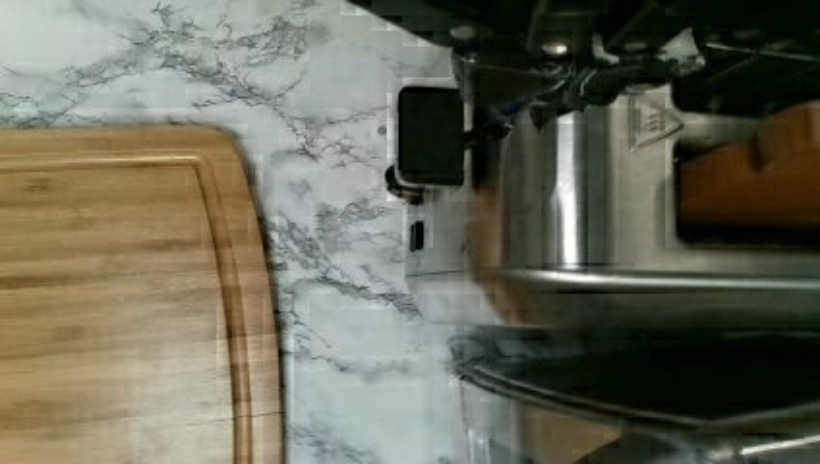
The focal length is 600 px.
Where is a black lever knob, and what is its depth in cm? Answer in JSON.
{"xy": [432, 136], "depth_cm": 22.7}
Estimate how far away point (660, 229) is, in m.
0.21
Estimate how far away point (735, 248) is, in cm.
21.5
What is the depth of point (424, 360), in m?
0.37
